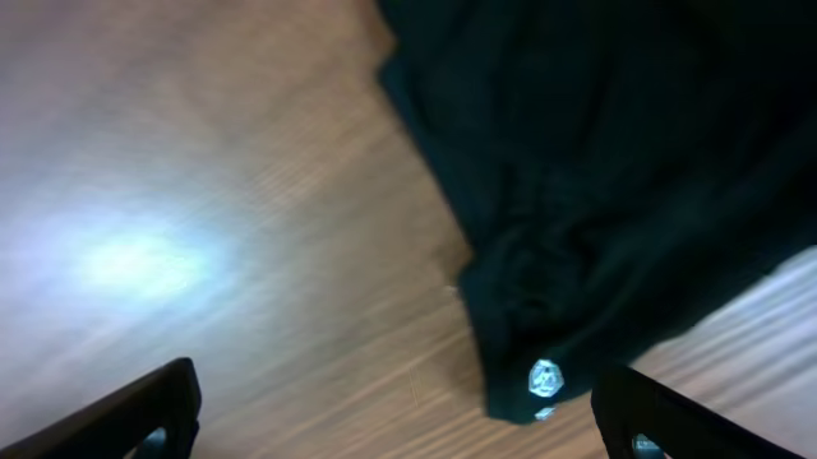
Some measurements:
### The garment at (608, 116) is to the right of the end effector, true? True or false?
True.

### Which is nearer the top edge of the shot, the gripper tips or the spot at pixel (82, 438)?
The gripper tips.

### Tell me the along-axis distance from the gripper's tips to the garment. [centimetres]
15.0

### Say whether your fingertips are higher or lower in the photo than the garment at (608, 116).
Lower.

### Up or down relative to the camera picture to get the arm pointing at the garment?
up

